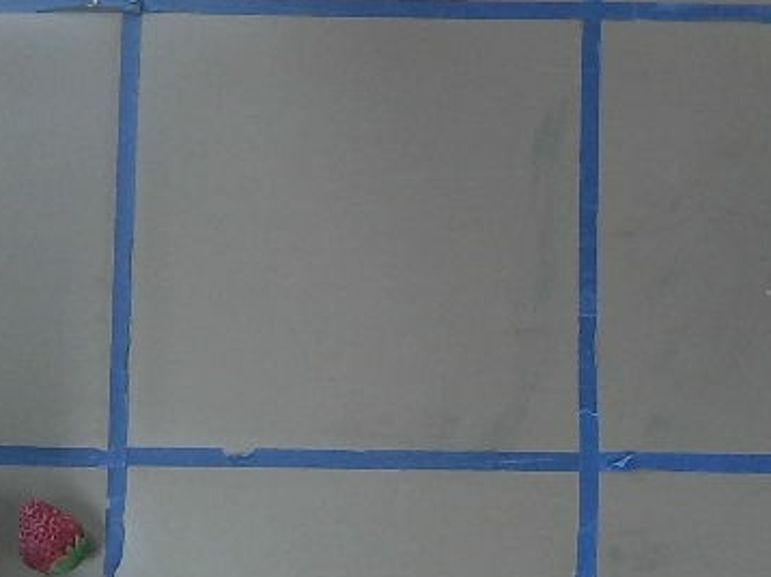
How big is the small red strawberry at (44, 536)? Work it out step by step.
True size ≈ 3.8 cm
Edges: (20, 512), (75, 567)
Apparent size = √((75 - 20)² + (567 - 512)²) = 78 px
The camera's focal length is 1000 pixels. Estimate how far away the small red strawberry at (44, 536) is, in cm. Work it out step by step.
Depth = focal length · true size / apparent size = 1000 · 3.8 / 78 = 48.7 cm
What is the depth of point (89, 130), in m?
0.523
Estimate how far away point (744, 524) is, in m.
0.520
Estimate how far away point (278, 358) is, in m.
0.520
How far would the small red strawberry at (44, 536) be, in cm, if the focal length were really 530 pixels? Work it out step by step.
Depth = focal length · true size / apparent size = 530 · 3.8 / 78 = 25.8 cm
